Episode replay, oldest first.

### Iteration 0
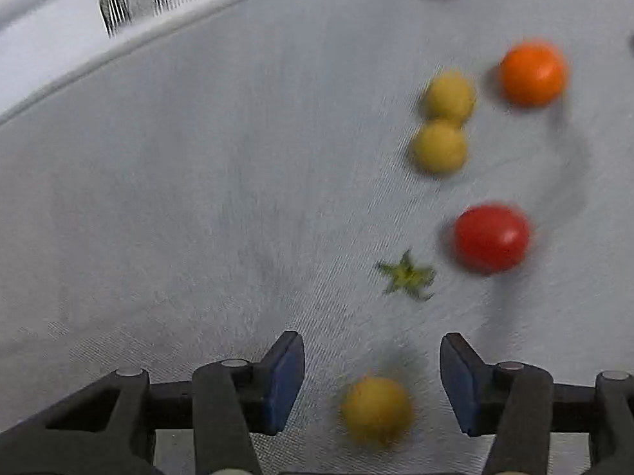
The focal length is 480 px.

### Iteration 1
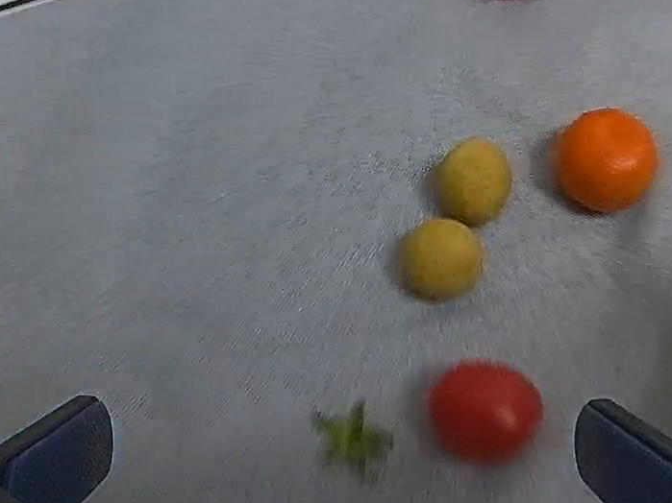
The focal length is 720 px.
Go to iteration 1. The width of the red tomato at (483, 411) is 1.4 in.
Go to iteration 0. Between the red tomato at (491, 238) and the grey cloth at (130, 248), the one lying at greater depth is the grey cloth.
